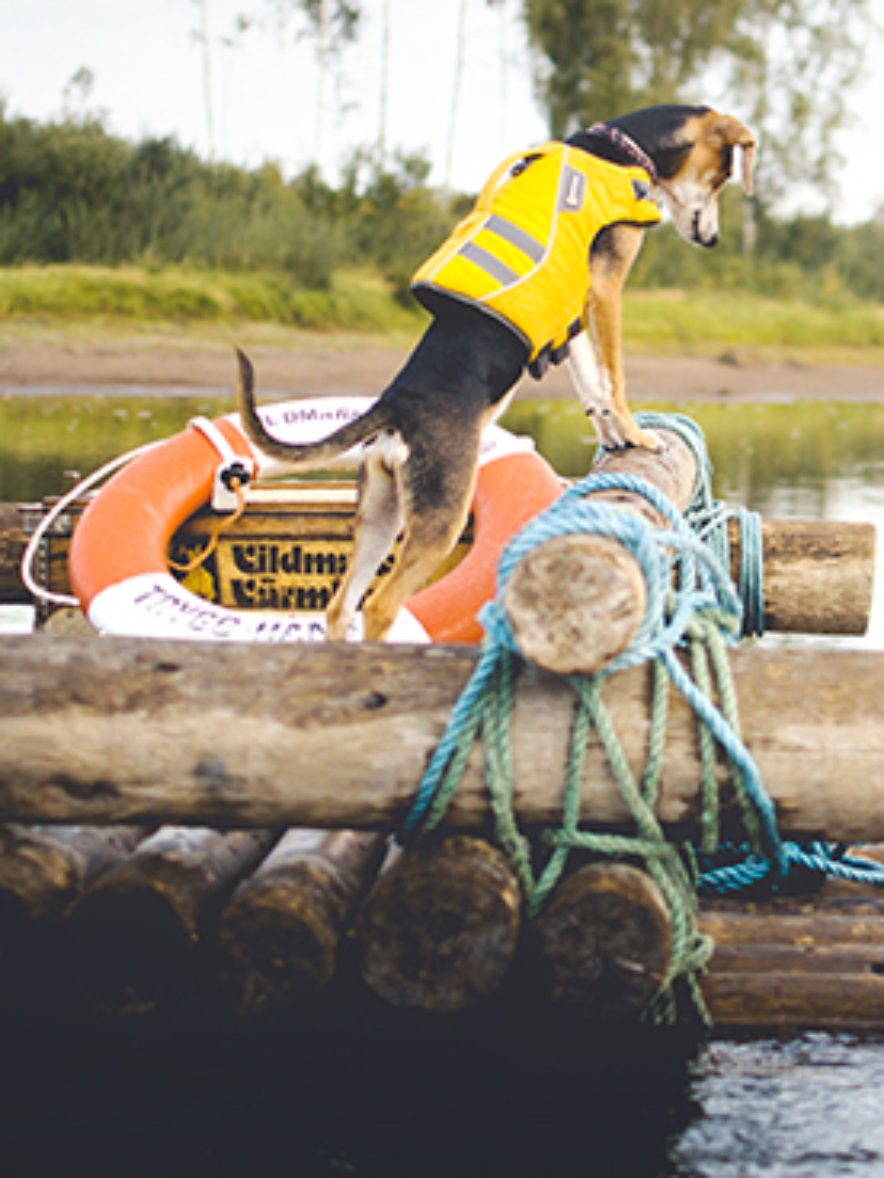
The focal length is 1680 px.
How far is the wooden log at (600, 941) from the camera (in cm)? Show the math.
Opposite edges: (600, 861), (601, 1020)
Real size ≈ 31.1 cm
Apparent size = √((601 − 600)² + (1020 − 861)²) = 159 px
Distance from the camera = focal length × real size ÷ apparent size = 1680 × 31.1 ÷ 159 = 328.6 cm
